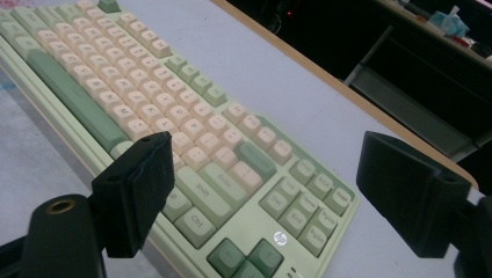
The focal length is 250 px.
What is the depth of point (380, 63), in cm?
147.5
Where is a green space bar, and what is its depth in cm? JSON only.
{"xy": [84, 108], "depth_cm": 19.0}
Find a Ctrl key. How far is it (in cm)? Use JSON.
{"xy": [195, 227], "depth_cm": 16.0}
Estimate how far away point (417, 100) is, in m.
1.429
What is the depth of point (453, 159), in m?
1.394
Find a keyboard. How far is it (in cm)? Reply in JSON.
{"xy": [253, 220], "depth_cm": 18.3}
